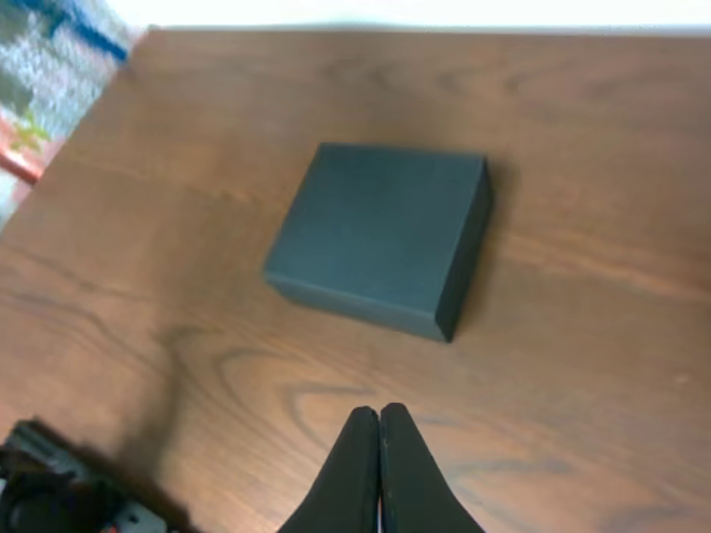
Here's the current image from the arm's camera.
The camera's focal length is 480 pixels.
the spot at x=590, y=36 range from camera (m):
0.605
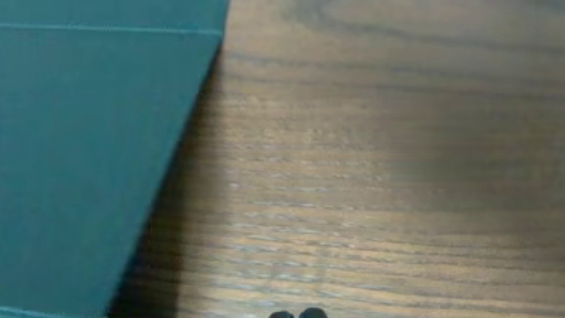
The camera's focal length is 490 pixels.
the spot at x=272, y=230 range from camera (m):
0.257
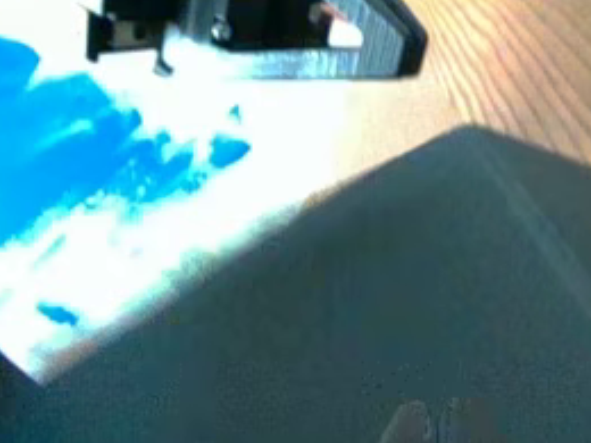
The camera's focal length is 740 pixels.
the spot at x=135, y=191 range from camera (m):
1.031
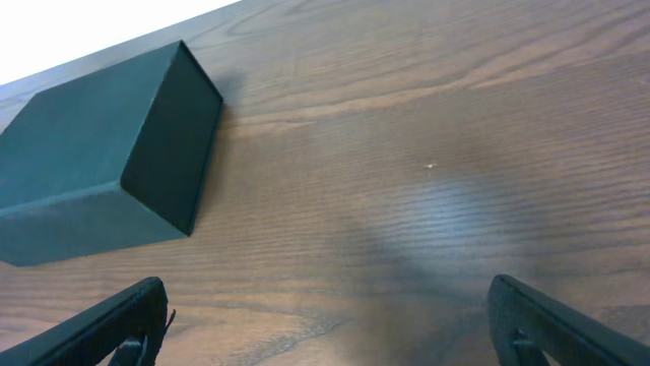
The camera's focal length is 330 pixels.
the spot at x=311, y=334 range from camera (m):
0.203
